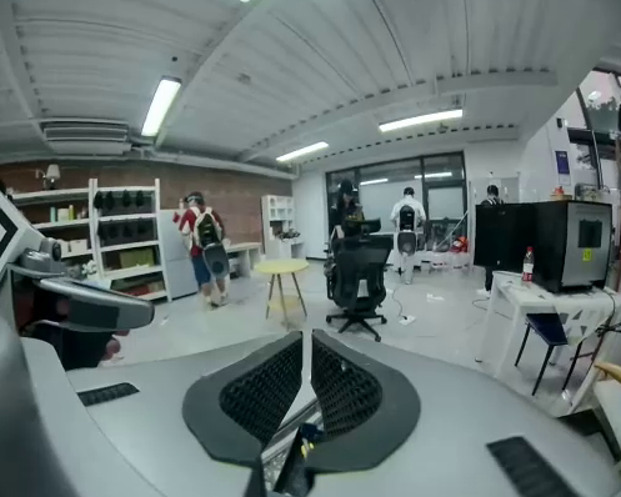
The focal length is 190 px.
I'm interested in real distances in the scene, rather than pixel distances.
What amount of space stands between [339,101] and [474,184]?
2.830m

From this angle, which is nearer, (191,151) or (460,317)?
(460,317)

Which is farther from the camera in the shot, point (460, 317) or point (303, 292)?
point (303, 292)

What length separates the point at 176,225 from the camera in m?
2.691

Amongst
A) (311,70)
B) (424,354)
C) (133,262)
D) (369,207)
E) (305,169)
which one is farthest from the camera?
(305,169)

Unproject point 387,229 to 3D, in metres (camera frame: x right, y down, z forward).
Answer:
(1.843, -0.451, 4.304)

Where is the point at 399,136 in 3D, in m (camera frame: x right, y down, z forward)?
(1.916, -2.374, 3.464)

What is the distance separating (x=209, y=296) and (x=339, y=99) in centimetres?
342.7

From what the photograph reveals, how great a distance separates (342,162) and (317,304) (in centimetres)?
368.6

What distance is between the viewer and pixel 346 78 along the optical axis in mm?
1770

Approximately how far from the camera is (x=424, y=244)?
12.595 ft

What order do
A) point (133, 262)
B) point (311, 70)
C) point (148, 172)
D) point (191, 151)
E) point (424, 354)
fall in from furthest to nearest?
point (191, 151)
point (148, 172)
point (133, 262)
point (311, 70)
point (424, 354)

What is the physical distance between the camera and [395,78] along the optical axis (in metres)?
1.697

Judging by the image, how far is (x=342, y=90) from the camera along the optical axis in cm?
201.6

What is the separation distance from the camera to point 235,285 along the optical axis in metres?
3.498

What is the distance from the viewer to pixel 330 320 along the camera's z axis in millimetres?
2079

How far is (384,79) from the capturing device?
1.746m

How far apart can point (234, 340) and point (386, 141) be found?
4.624 meters

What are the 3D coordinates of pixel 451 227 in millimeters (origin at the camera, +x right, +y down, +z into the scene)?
(2992, -410, 3472)

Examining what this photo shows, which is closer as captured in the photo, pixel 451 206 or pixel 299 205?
pixel 451 206

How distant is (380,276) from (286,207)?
4.092m

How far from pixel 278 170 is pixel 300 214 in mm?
1450

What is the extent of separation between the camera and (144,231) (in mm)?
2299
